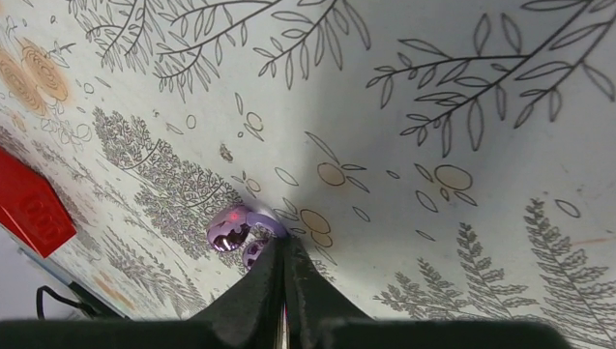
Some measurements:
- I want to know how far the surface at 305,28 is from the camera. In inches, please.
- Maybe 3.6 inches.
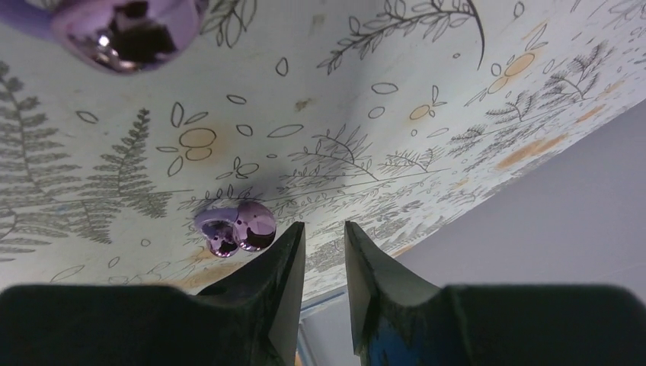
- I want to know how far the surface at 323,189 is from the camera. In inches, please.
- Maybe 5.7 inches.
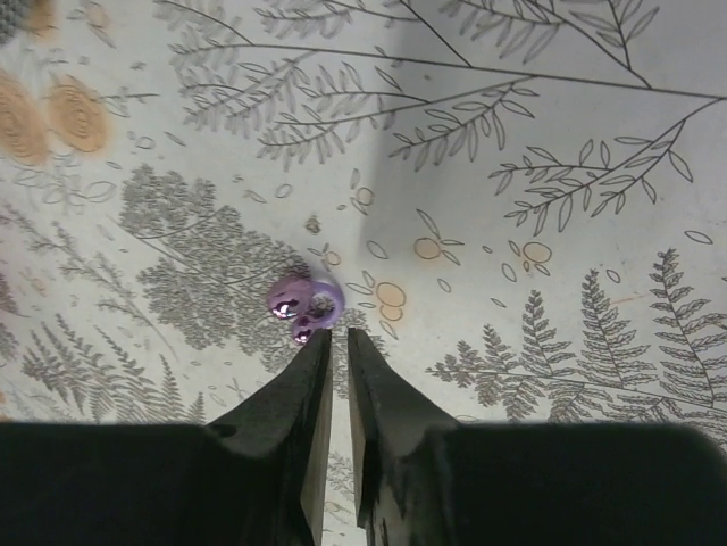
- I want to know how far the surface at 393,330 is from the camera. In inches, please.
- Maybe 7.3 inches.
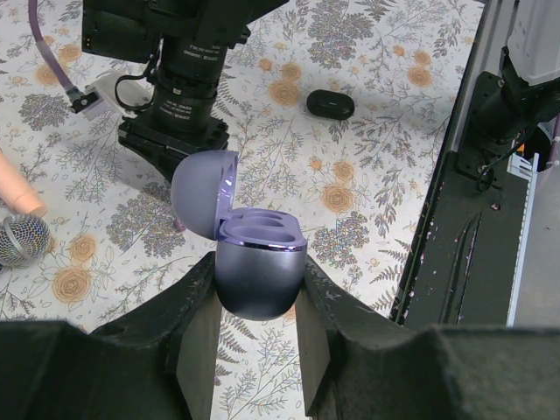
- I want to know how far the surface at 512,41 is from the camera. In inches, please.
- Maybe 17.1 inches.
